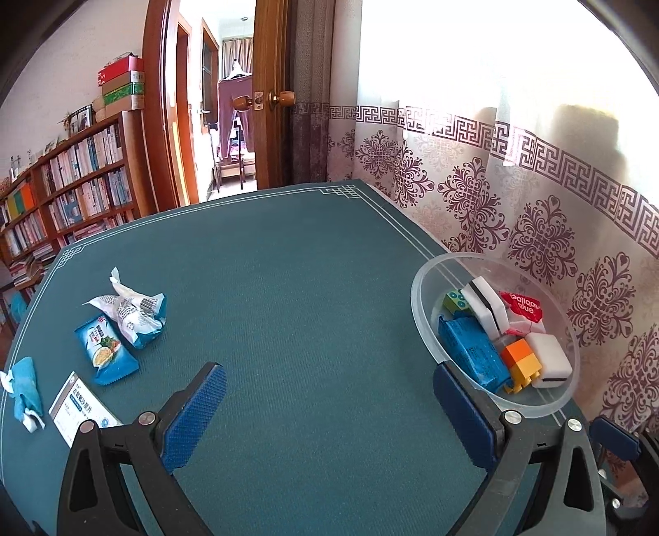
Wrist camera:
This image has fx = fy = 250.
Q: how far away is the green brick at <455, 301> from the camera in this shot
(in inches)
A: 10.1 in.
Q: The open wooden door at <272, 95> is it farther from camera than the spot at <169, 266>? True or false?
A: True.
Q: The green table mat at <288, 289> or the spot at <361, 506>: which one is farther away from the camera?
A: The green table mat at <288, 289> sits farther back.
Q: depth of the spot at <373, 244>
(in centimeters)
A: 36.1 cm.
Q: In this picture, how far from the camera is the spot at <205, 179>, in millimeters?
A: About 2572 mm.
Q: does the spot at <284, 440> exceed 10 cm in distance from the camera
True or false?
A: True.
